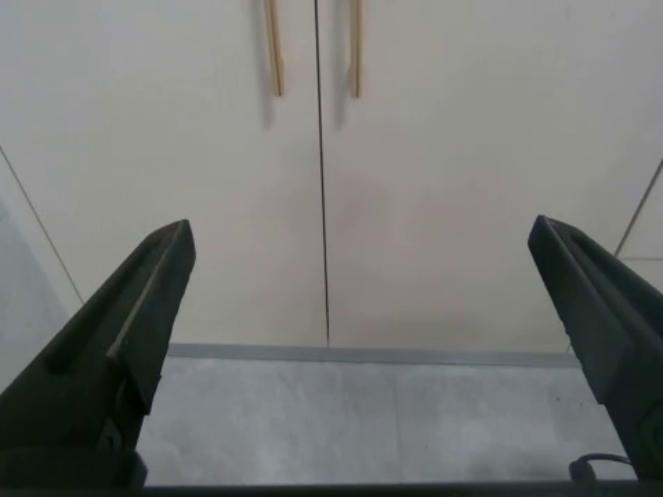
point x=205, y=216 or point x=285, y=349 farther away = point x=285, y=349
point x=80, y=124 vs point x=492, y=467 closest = point x=80, y=124
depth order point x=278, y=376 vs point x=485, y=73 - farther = point x=278, y=376
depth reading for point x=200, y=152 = 55.1 cm
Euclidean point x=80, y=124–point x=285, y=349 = 52.9 cm
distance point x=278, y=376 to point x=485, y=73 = 63.5 cm
